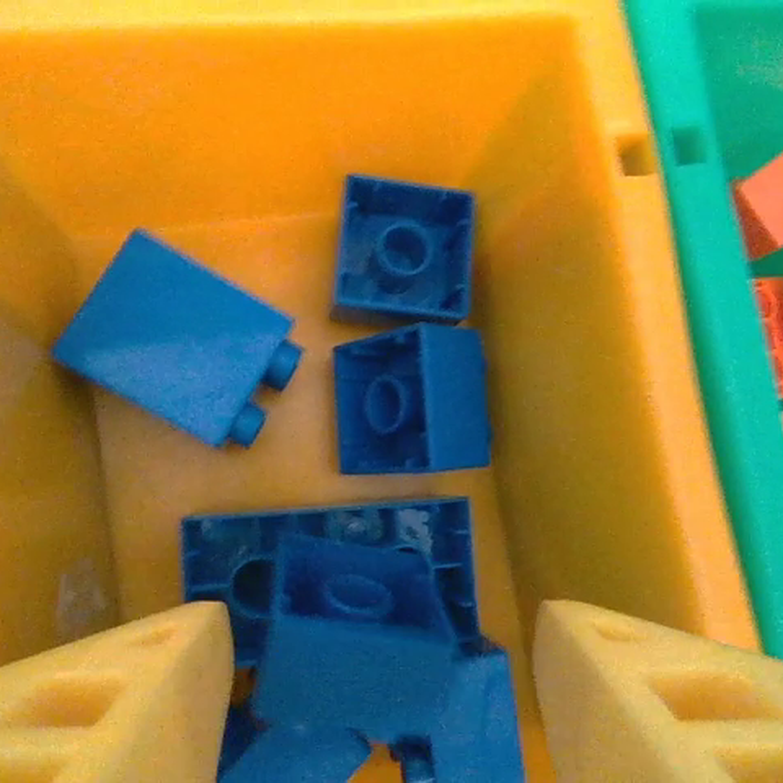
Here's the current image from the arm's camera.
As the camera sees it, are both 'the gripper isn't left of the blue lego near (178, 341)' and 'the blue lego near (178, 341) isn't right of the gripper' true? yes
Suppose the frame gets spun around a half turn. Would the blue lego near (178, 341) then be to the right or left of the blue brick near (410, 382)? right
